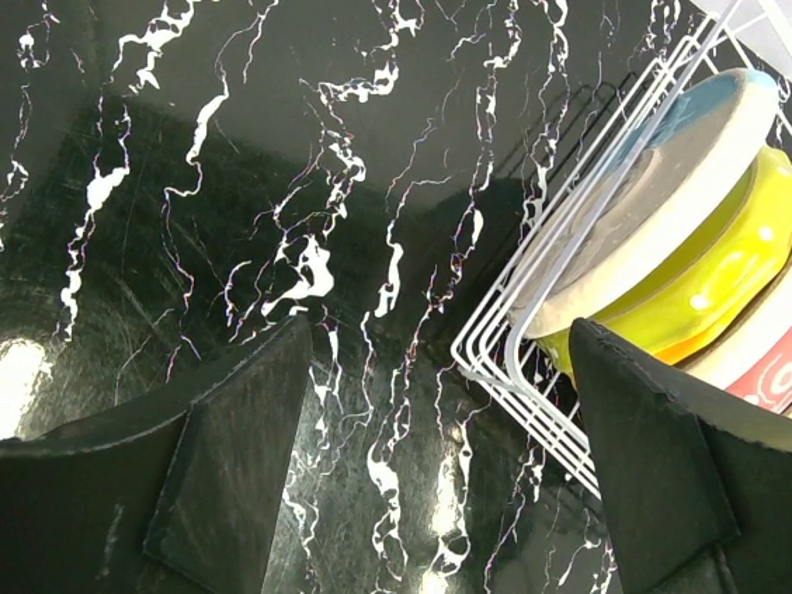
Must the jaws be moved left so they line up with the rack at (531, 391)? no
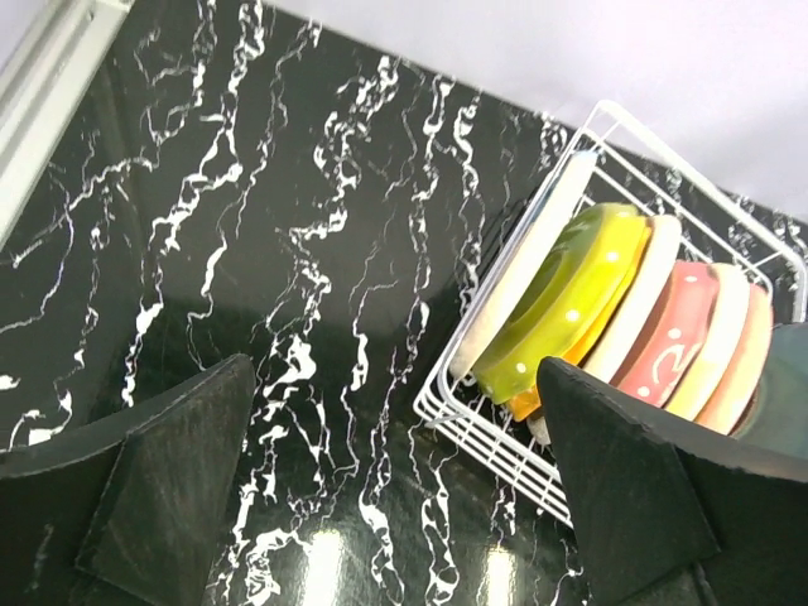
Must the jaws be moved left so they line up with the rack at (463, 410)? no
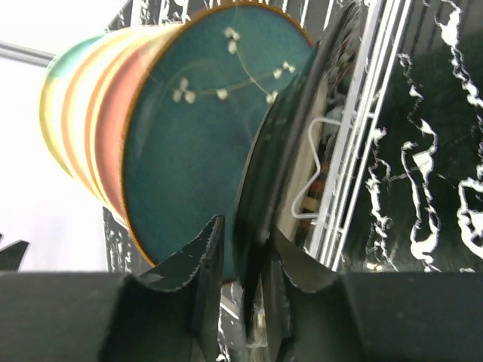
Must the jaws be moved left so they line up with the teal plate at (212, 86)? yes
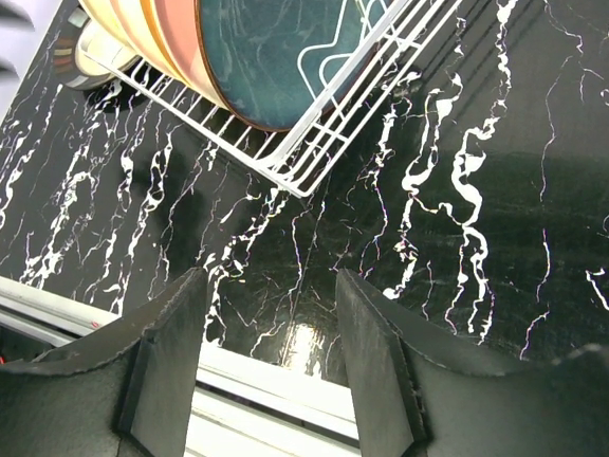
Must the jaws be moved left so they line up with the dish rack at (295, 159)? no
